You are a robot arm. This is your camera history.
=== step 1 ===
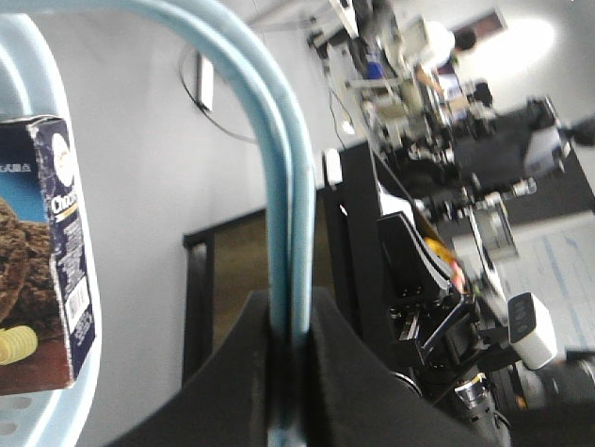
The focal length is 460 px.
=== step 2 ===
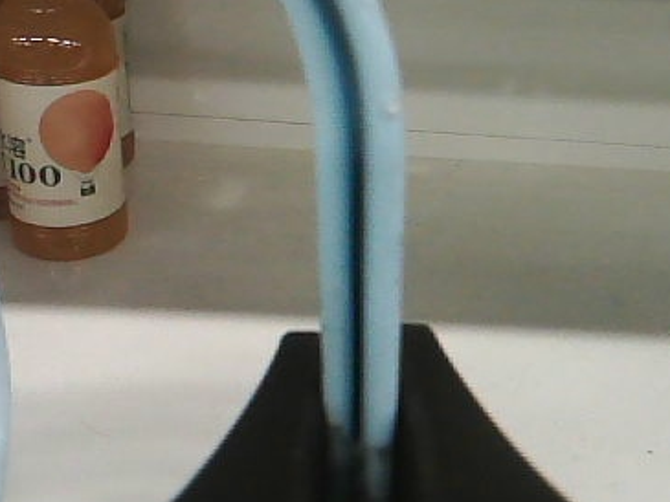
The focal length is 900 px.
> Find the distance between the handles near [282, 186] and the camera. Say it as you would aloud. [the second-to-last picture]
Nine centimetres.
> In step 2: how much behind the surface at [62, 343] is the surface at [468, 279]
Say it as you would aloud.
Seven centimetres.
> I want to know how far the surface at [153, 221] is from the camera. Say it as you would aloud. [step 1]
One hundred fifty-three centimetres.
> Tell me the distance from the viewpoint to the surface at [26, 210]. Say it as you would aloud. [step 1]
Twenty centimetres.
